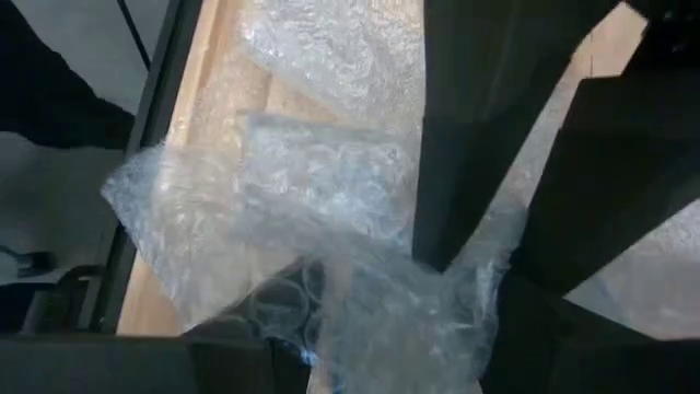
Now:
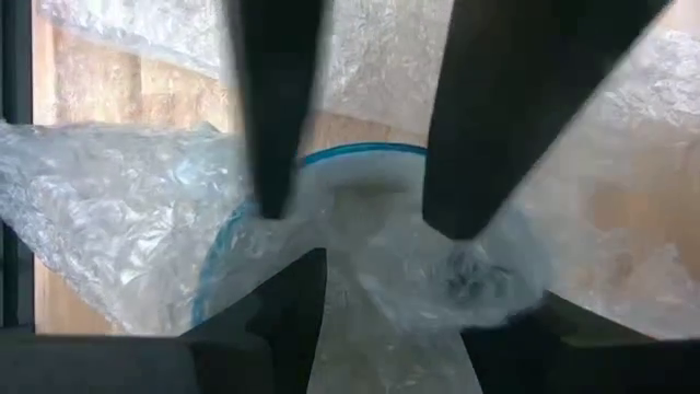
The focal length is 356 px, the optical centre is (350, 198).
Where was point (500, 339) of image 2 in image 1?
on the gripper
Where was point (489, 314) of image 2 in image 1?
on the gripper
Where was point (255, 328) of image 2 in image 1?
on the gripper
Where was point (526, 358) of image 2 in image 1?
on the gripper
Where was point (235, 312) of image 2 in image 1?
on the gripper
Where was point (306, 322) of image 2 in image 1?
on the gripper
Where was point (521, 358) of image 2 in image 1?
on the gripper
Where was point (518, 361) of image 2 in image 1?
on the gripper
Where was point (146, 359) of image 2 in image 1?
on the gripper
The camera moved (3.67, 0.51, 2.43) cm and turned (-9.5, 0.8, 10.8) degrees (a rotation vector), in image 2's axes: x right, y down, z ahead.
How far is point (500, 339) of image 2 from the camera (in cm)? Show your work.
Same point in image 1: it moves with the camera, so can't triangulate
Depth: about 7.5 cm
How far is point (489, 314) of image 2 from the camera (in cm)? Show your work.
Same point in image 1: it moves with the camera, so can't triangulate
Depth: about 7.8 cm
